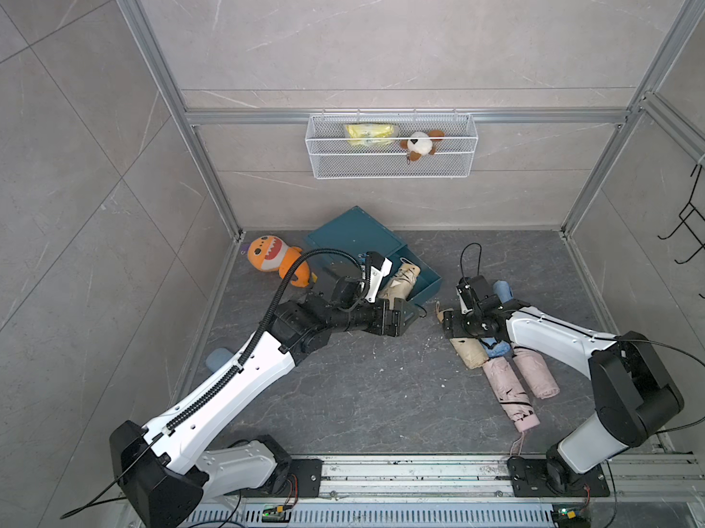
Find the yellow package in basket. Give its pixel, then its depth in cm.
(357, 133), 85.4 cm
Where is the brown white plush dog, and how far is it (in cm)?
(420, 143), 87.0 cm
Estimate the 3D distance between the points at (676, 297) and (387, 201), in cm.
82.3
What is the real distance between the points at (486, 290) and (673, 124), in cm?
58.1
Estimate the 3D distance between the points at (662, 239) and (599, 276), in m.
0.307
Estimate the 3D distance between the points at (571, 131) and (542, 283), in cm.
45.1
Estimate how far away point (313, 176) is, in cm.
95.8
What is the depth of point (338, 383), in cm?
89.2
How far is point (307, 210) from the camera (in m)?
1.197
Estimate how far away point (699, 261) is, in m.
0.775
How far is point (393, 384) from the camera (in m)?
0.888
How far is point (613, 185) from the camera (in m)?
1.081
